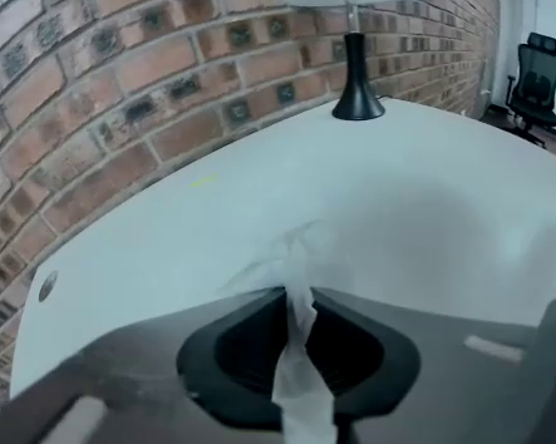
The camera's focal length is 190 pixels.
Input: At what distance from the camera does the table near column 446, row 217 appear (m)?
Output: 0.121 m.
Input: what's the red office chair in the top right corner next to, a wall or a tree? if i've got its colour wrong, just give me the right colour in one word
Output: black
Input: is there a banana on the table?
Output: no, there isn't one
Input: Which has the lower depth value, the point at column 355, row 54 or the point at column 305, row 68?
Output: The point at column 355, row 54.
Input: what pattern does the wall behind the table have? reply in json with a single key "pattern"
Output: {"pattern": "brick"}
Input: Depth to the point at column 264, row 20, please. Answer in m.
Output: 0.206 m.
